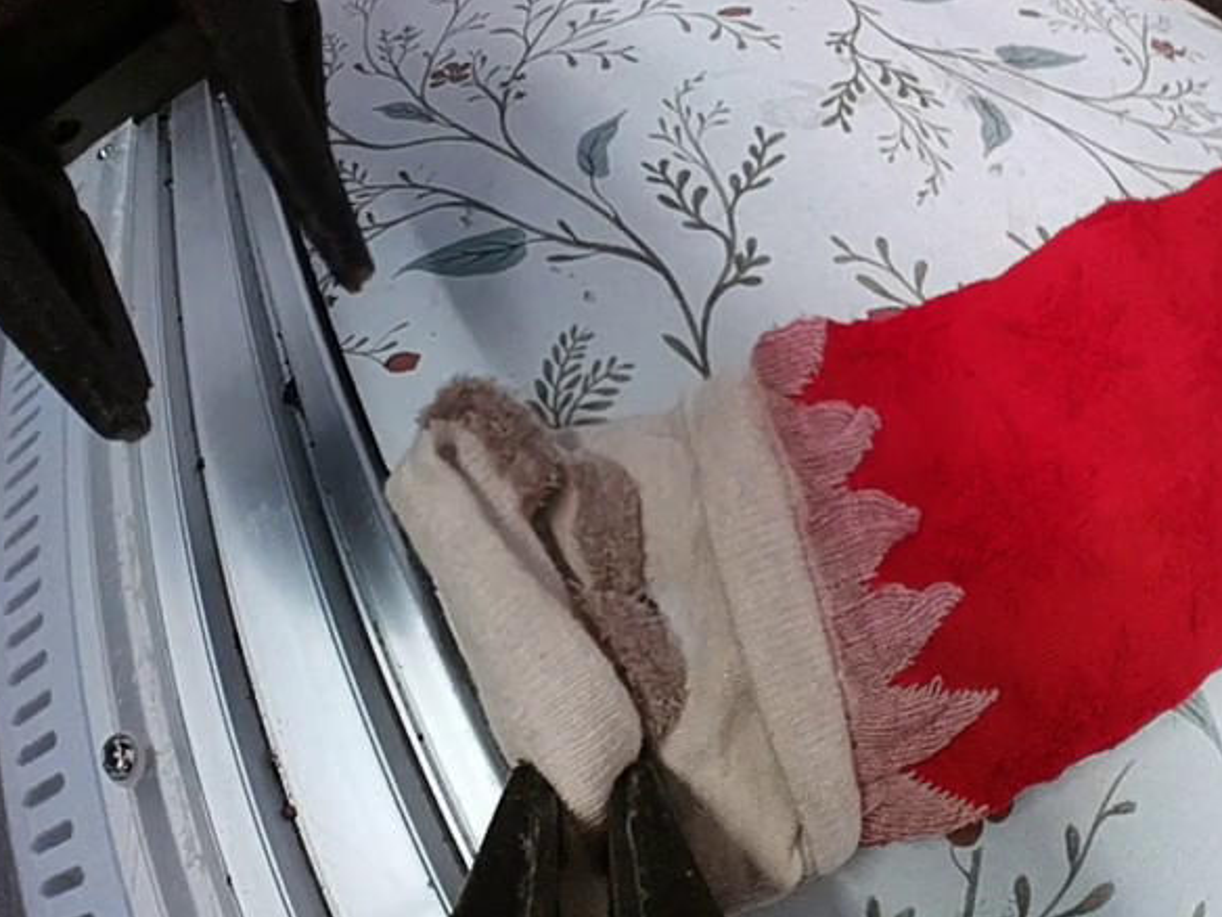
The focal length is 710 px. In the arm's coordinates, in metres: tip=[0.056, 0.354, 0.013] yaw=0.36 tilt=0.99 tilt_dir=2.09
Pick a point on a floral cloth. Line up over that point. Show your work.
Floral cloth: at (630, 149)
Going straight down, the gripper lands at: (586, 792)
Error right in the picture ≈ 0.012 m
Error up in the picture ≈ 0.146 m
Picture right, in the arm's axes = (cos(yaw), sin(yaw)) = (cos(0.36), sin(0.36)) = (0.936, 0.352)
Picture up, in the arm's axes = (-sin(yaw), cos(yaw)) = (-0.352, 0.936)
Move = error right × picture right + error up × picture up = 0.012 × (0.936, 0.352) + 0.146 × (-0.352, 0.936) = (-0.040, 0.141) m
Target = tip + move = (0.056, 0.354) + (-0.040, 0.141) = (0.016, 0.495) m
Length of the move = √((-0.040)² + 0.141²) = 0.147 m
Lined up already (within 0.02 m)? 0.147 ≥ 0.02, so no
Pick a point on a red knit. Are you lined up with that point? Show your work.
Red knit: at (1059, 400)
Going straight down, the gripper lands at: (586, 792)
Error right in the picture ≈ 0.081 m
Error up in the picture ≈ 0.048 m
Picture right, in the arm's axes = (cos(yaw), sin(yaw)) = (cos(0.36), sin(0.36)) = (0.936, 0.352)
Picture up, in the arm's axes = (-sin(yaw), cos(yaw)) = (-0.352, 0.936)
Move = error right × picture right + error up × picture up = 0.081 × (0.936, 0.352) + 0.048 × (-0.352, 0.936) = (0.059, 0.073) m
Target = tip + move = (0.056, 0.354) + (0.059, 0.073) = (0.115, 0.427) m
Length of the move = √(0.059² + 0.073²) = 0.094 m
Lined up (within 0.02 m)? 0.094 ≥ 0.02, so no
